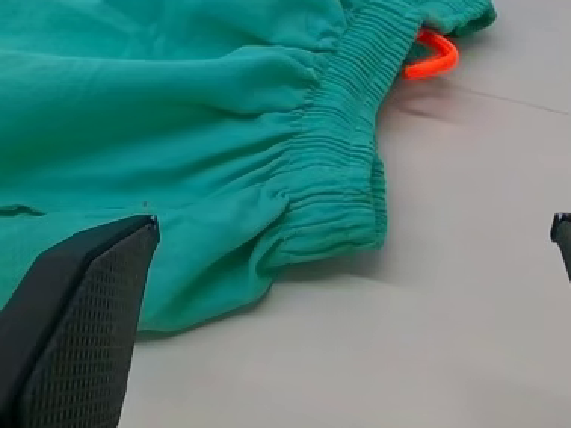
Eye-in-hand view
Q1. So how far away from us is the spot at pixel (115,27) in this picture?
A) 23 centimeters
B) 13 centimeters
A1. A

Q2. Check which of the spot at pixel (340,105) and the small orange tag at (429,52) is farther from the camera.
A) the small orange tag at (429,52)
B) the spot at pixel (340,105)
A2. A

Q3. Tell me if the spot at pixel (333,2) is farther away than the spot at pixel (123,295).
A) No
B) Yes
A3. B

